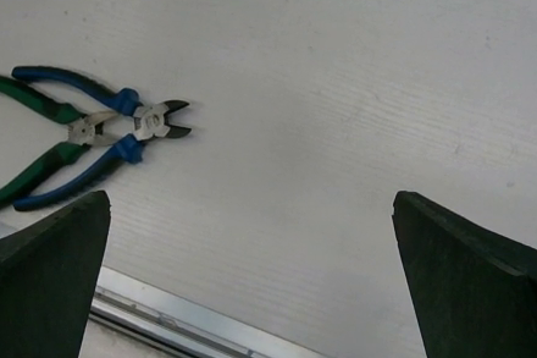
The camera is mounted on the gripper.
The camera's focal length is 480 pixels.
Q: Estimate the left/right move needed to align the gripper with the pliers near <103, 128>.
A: For the pliers near <103, 128>: 11.0 cm left.
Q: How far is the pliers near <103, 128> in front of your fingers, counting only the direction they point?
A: 16.0 cm in the pointing direction.
